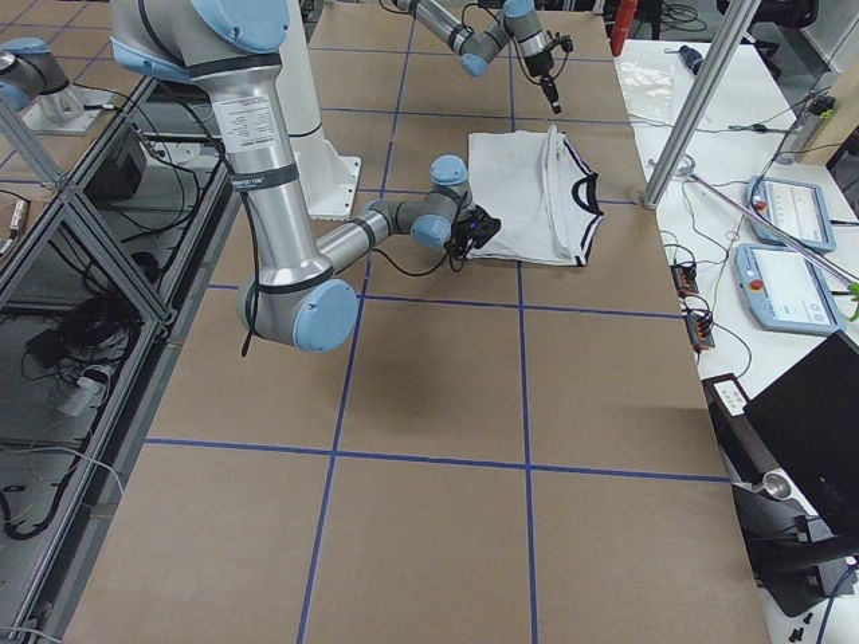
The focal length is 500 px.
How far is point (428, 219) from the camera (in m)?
1.019
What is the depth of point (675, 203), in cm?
161.4
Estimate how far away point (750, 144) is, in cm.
180.3
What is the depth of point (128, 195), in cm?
249.5
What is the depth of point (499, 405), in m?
1.087
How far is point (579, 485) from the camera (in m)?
0.989
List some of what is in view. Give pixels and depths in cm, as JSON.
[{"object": "black monitor on stand", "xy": [797, 521], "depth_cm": 99.3}, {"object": "clear plastic bag", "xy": [652, 91], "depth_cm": 196.9}, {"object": "aluminium frame post", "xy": [737, 23], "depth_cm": 101.2}, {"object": "black power strip plugs", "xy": [699, 326], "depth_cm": 128.9}, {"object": "red cylinder object", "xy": [623, 22], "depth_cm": 201.6}]
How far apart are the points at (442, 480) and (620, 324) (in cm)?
58.7
